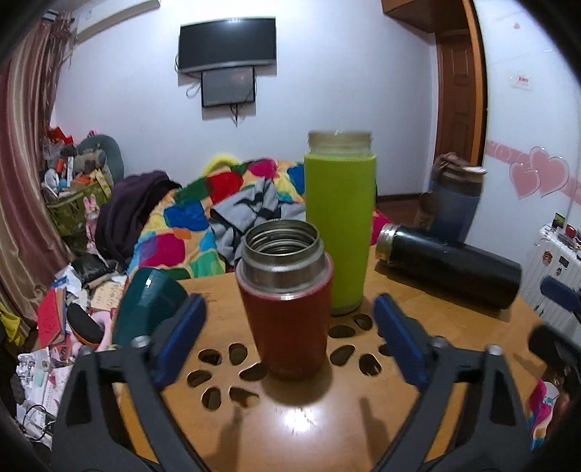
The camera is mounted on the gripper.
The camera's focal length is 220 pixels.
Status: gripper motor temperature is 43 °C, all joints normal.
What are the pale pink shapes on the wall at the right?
Heart decorations
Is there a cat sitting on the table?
No, there is no cat on the table.
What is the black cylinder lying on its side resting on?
It is resting on the wooden-coloured table.
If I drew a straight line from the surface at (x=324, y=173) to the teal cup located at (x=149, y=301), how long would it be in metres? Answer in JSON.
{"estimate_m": 0.190}
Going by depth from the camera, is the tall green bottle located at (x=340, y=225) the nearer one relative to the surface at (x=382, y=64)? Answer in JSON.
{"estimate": true}
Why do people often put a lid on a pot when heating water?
A lid keeps the heat in, so the water boils sooner.
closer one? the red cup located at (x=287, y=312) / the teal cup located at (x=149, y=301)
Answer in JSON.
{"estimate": "red cup"}
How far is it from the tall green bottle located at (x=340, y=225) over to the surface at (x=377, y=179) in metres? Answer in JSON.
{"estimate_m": 2.204}
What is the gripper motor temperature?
The gripper motor temperature is 43 °C.
